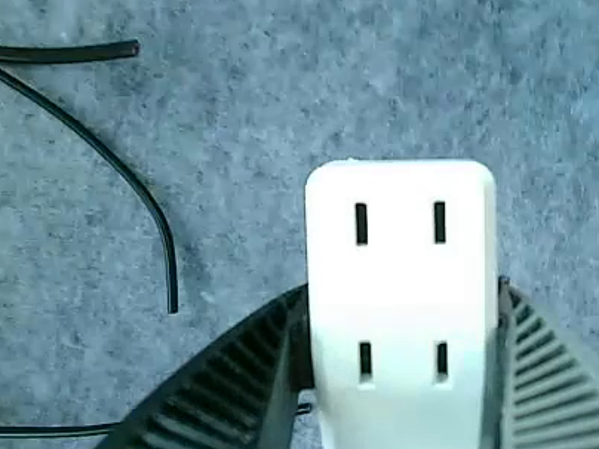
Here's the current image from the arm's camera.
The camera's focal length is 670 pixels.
The camera sees pixel 12,428 at a depth of 29 centimetres.
From the viewpoint of this photo, pixel 110,417 is 28 centimetres away.
The segment joining pixel 110,417 and pixel 12,428 has a length of 4 centimetres.
The photo places pixel 153,280 at a depth of 26 centimetres.
The camera is separated from pixel 288,160 by 23 centimetres.
Between pixel 64,317 and pixel 318,73, the one that lies farther from the camera is pixel 64,317.
The photo places pixel 245,346 at a depth of 11 centimetres.
